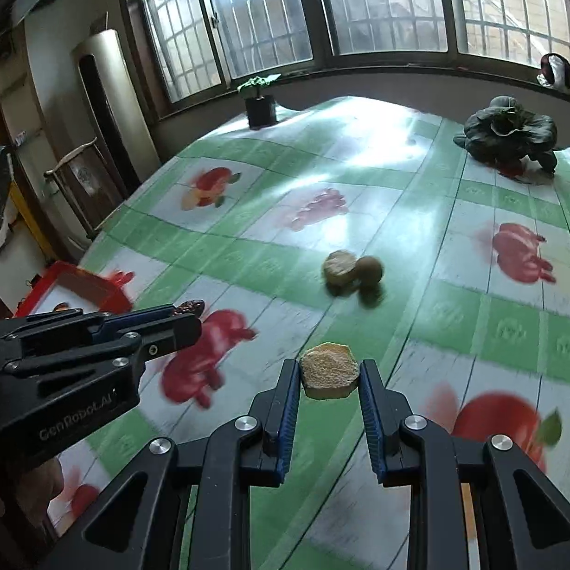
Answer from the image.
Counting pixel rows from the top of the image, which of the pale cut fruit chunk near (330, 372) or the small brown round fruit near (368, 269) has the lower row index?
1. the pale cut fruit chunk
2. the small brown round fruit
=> 2
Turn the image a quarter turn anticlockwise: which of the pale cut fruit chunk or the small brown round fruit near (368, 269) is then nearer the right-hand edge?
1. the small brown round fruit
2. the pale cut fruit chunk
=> 2
